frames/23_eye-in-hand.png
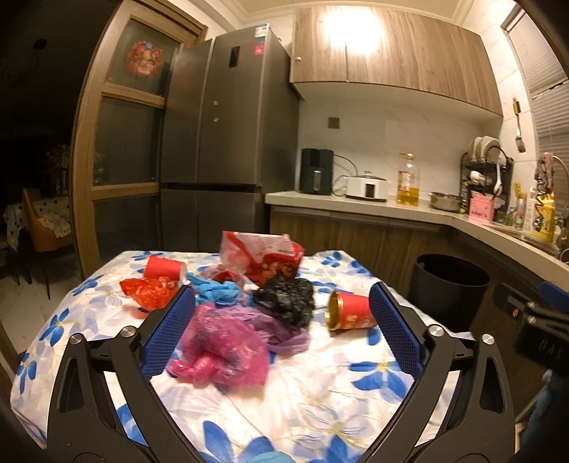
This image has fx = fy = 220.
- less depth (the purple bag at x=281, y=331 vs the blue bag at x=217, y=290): the purple bag
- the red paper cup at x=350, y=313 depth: 29.9 cm
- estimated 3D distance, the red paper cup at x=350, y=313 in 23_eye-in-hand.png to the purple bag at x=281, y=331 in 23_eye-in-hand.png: 10.9 cm
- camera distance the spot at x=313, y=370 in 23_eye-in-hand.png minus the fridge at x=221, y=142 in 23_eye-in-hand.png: -78.1 cm
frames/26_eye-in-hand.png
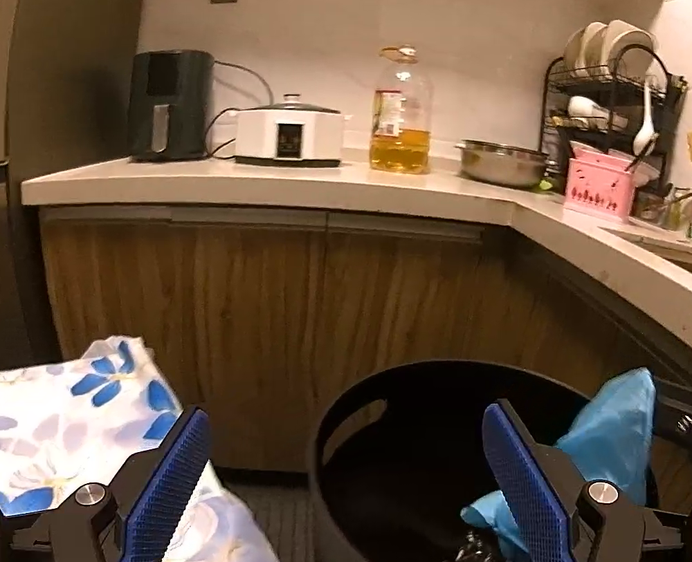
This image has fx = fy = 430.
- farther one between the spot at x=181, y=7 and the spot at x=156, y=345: the spot at x=181, y=7
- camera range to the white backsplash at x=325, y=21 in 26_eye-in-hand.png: 110.0 cm
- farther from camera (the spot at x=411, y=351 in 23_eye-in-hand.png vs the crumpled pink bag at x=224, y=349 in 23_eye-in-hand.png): the crumpled pink bag at x=224, y=349 in 23_eye-in-hand.png
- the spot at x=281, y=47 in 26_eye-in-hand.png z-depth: 111.8 cm
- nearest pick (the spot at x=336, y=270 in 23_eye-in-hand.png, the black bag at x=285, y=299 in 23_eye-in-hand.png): the black bag at x=285, y=299 in 23_eye-in-hand.png
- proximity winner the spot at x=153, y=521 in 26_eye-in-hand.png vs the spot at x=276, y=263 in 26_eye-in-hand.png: the spot at x=153, y=521 in 26_eye-in-hand.png
